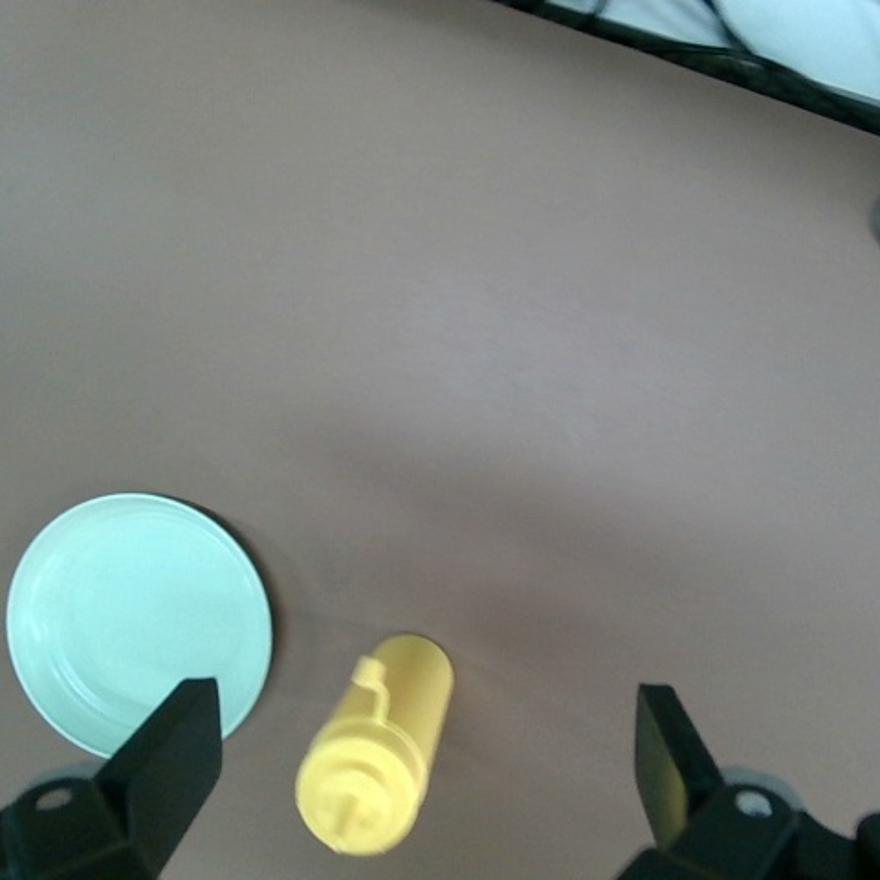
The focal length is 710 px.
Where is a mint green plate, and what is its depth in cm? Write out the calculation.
Position in the image: (136, 596)
Edges: (8, 642), (265, 599)
Size in the image = √((265 - 8)² + (642 - 599)²) = 261 px
True size ≈ 19.4 cm
Depth = focal length × true size / size in the image = 710 × 19.4 / 261 = 52.8 cm
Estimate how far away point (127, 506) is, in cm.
51.3
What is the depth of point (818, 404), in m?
0.486
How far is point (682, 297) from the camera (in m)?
0.490
